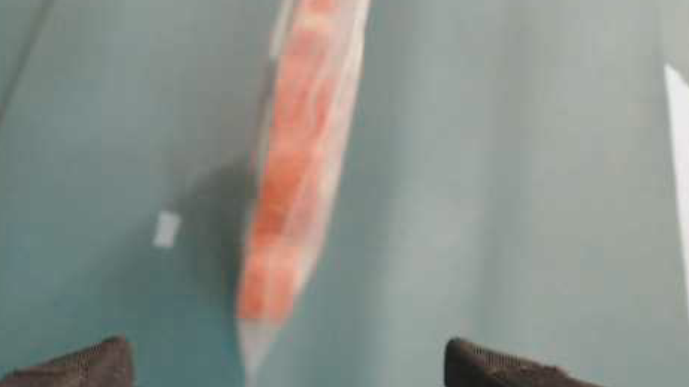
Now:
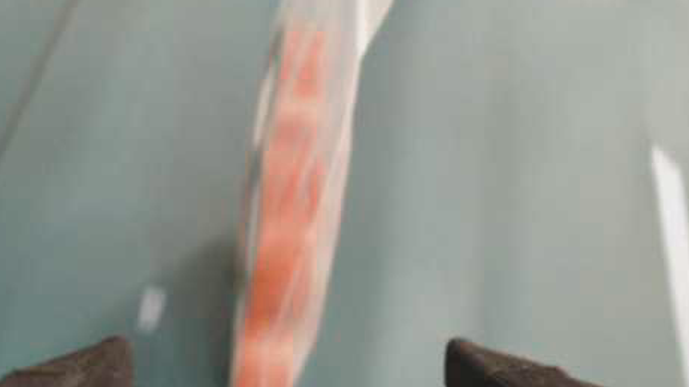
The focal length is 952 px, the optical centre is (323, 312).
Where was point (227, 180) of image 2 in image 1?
[240, 100]
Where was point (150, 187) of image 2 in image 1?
[163, 108]
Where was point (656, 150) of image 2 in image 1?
[668, 67]
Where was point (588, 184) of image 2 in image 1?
[600, 101]
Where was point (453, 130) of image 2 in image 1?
[466, 46]
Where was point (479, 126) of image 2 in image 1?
[492, 41]
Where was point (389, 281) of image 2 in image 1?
[397, 201]
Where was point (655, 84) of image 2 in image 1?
out of view
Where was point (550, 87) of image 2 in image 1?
out of view
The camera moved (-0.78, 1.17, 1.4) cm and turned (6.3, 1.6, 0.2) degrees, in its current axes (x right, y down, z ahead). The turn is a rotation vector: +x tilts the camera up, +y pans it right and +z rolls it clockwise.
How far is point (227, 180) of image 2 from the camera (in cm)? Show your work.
Match in image 1: (240, 100)
Lens distortion: small
With the camera's turn undone = (240, 100) rotated by (-6.3, -1.6, -0.2) degrees = (214, 208)
Disparity in y = 208 - 180 = 28 px
Pixels from centre = 208 - 312 = -104 px
Depth = (focal length × move down - pixels from centre × move ahead) / disparity = (952 × 1.17 - (-104) × 1.4) / 28 = (1113.84 - (-145.6)) / 28 = 1259.44 / 28 = 45.0 cm
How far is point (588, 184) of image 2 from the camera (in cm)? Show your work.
Match in image 1: (600, 101)
Lens distortion: small
With the camera's turn undone = (600, 101) rotated by (-6.3, -1.6, -0.2) degrees = (566, 209)
Disparity in y = 209 - 184 = 25 px
Pixels from centre = 209 - 312 = -103 px
Depth = (focal length × move down - pixels from centre × move ahead) / disparity = (952 × 1.17 - (-103) × 1.4) / 25 = (1113.84 - (-144.2)) / 25 = 1258.04 / 25 = 50.3 cm
